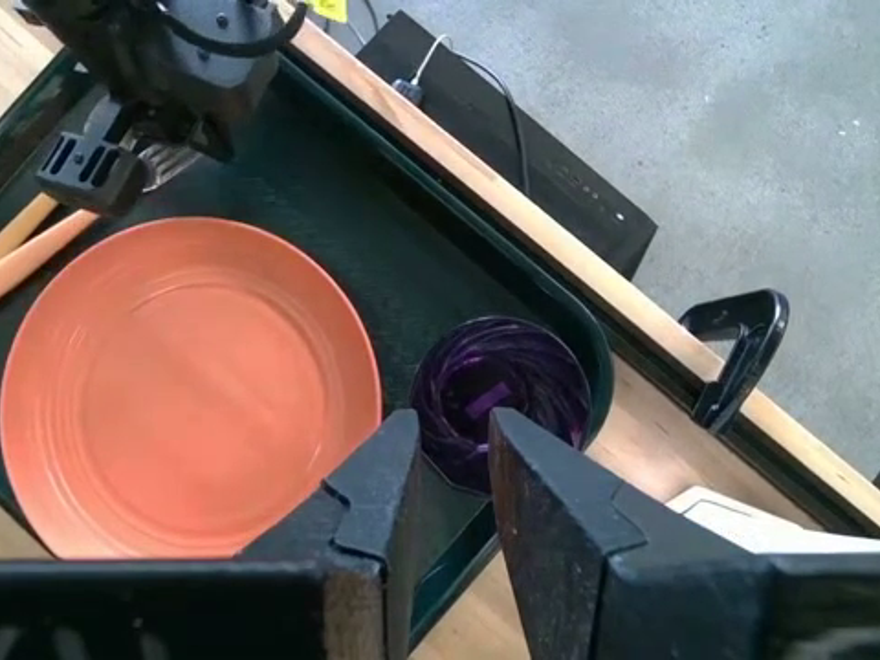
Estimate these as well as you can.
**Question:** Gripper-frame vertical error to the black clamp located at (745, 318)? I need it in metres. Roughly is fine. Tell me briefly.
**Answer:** Go 0.07 m down.

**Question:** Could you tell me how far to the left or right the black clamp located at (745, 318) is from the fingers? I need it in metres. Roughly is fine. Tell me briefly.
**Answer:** 0.22 m to the right.

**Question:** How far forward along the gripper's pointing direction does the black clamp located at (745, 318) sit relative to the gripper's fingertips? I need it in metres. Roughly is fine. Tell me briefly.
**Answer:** 0.28 m in the pointing direction.

